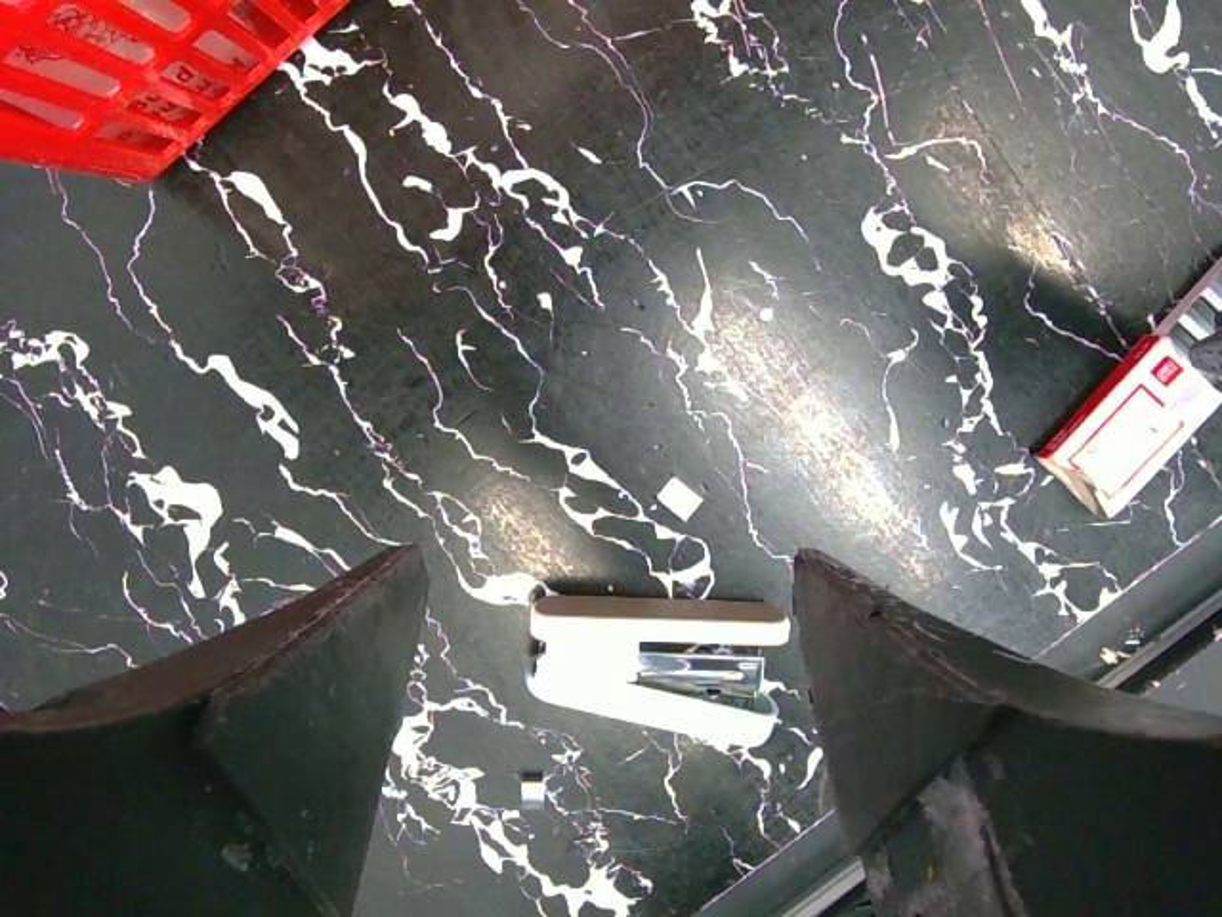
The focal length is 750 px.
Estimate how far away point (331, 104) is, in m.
0.291
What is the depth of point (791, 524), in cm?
31.9
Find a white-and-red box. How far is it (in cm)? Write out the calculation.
Pixel: (1156, 400)
Edge pixels: (1096, 391), (1167, 457)
Size in pixels = √((1167 - 1096)² + (457 - 391)²) = 97 px
Physical size ≈ 4.1 cm
Distance from the camera = focal length × physical size / size in pixels = 750 × 4.1 / 97 = 31.7 cm
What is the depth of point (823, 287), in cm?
30.5
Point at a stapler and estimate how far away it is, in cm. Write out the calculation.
Pixel: (663, 663)
Edge pixels: (527, 667), (762, 675)
Size in pixels = √((762 - 527)² + (675 - 667)²) = 235 px
Physical size ≈ 9.6 cm
Distance from the camera = focal length × physical size / size in pixels = 750 × 9.6 / 235 = 30.6 cm
